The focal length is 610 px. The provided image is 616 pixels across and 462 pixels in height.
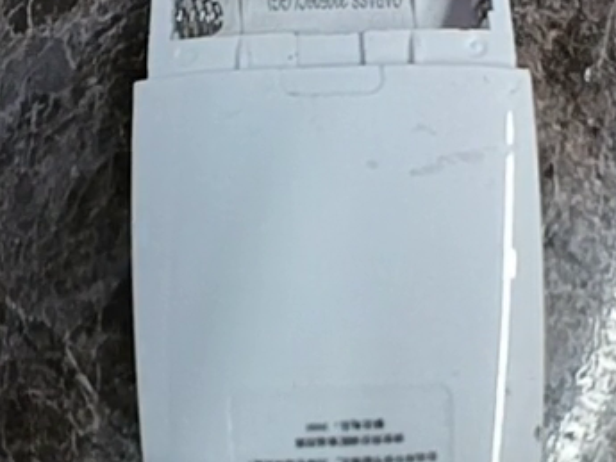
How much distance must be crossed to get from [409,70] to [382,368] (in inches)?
1.53

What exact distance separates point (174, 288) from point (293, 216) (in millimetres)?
18

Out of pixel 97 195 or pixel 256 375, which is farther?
pixel 97 195

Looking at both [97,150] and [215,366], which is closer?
[215,366]

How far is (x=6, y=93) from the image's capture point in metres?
0.099

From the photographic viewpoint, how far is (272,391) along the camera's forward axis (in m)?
0.076

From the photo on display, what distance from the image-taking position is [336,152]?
78 millimetres

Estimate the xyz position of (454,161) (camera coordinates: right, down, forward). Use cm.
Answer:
(1.9, -0.9, 7.7)

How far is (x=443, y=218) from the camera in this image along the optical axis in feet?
0.251

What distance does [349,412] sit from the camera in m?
0.075

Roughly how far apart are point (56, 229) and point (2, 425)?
37mm

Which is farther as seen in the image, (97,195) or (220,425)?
(97,195)

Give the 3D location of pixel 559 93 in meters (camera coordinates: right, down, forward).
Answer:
(0.041, -0.023, 0.093)

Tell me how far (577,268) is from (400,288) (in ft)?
0.115

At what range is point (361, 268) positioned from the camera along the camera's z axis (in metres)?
0.076

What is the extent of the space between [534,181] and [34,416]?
0.290ft

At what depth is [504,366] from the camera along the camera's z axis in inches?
2.94

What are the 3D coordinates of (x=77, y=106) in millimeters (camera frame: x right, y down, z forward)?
(-39, -22, 98)

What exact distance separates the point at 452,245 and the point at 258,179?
0.026 meters

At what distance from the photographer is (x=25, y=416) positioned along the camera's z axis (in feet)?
0.315

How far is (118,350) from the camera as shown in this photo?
3.75 inches
